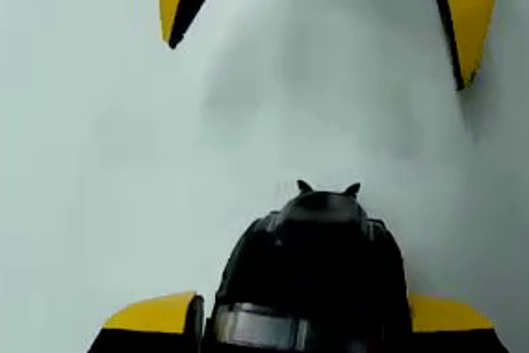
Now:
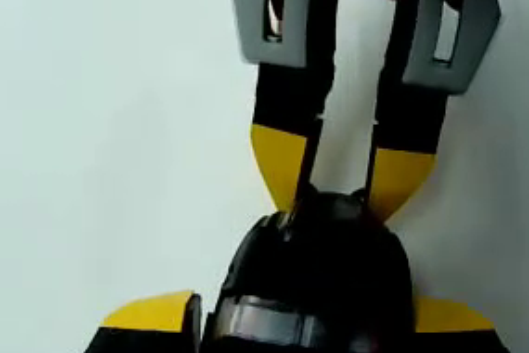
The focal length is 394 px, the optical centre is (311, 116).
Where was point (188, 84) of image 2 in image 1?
[168, 93]
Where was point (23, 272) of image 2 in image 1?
[22, 296]
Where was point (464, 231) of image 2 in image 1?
[457, 220]
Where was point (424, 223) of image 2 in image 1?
[416, 218]
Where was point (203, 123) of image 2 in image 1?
[186, 132]
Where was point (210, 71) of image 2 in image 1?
[189, 78]
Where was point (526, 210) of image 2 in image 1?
[518, 194]
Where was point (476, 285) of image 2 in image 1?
[473, 273]
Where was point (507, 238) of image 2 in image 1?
[501, 224]
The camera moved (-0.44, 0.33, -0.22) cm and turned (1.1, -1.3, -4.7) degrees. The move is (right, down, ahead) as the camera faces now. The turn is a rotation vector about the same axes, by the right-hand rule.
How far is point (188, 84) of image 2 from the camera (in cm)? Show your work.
Match in image 1: (168, 93)
Lens distortion: too large to triangulate
Depth ≈ 21.2 cm
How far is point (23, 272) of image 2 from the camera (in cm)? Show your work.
Match in image 1: (22, 296)
Lens distortion: too large to triangulate
Depth ≈ 14.9 cm
